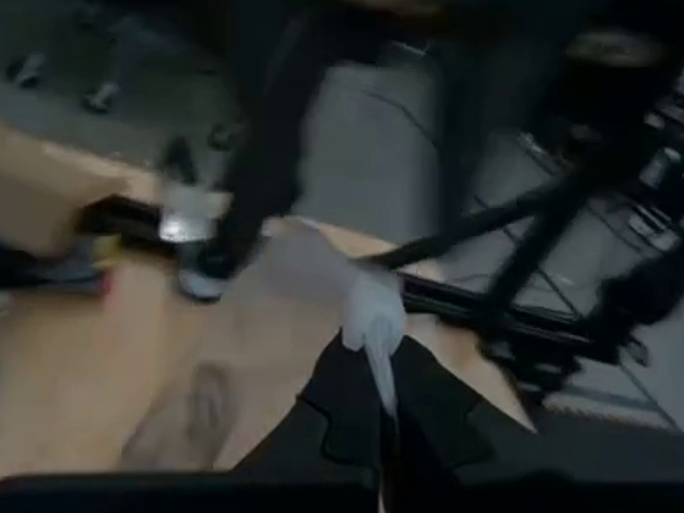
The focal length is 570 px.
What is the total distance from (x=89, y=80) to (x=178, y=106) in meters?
0.445

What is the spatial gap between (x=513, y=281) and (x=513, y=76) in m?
0.655

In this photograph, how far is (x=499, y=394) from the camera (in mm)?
703

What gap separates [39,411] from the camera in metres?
0.403

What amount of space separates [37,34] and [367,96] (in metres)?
2.876

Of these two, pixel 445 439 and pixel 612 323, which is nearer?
pixel 445 439

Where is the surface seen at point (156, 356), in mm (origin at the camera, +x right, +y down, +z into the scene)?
(-164, 88, 497)

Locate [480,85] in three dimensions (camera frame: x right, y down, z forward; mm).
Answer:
(33, -42, 139)

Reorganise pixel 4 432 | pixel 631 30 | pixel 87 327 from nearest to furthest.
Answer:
pixel 631 30
pixel 4 432
pixel 87 327

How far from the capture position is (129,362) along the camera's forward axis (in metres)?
0.480

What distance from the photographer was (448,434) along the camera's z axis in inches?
2.62

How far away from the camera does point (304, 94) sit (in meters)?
0.138

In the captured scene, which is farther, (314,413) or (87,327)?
(87,327)

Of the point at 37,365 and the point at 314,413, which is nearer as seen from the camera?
the point at 314,413

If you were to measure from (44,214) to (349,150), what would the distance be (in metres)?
3.341

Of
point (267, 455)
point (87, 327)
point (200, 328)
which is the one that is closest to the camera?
point (267, 455)

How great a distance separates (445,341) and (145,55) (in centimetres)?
312.7

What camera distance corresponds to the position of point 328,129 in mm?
3837

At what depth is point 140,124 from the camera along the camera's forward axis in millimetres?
2565

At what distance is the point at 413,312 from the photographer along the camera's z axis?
2.505 ft

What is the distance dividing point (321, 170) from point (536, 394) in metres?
2.460

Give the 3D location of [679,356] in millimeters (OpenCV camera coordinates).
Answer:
(1880, 560, 3235)

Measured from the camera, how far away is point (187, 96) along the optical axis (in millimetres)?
3082
